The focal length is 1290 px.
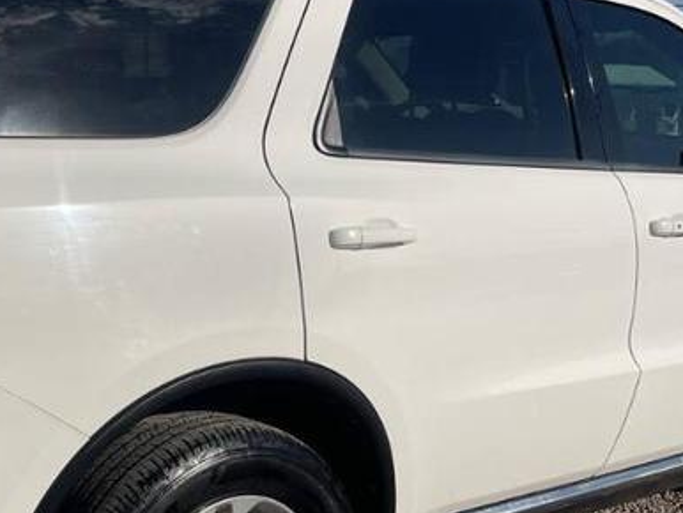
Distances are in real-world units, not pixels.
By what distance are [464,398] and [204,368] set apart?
803mm

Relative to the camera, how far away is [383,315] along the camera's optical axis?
113 inches

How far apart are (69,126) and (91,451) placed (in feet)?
2.01

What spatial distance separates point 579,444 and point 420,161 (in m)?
0.94

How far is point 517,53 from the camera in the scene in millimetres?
3502

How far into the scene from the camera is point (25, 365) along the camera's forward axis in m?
2.24

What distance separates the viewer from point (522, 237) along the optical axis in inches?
126

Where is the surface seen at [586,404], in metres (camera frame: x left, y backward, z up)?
(-0.63, -3.43, -0.39)

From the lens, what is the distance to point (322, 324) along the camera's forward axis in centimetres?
273

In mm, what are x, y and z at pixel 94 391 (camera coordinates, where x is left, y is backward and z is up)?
(454, -2345, -248)

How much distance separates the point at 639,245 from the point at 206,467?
1.55 meters

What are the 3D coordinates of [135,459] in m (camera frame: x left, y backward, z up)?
(0.39, -2.42, -0.38)

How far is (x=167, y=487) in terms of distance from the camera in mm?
2429

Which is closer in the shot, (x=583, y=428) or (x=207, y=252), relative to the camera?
(x=207, y=252)

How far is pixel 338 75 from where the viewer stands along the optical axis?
2931 mm

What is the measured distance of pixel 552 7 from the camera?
3.62 meters

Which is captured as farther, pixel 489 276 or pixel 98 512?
pixel 489 276

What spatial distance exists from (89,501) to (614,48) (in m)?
2.16

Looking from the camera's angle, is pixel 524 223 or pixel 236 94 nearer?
pixel 236 94

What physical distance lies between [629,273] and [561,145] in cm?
38

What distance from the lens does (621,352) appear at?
353 cm
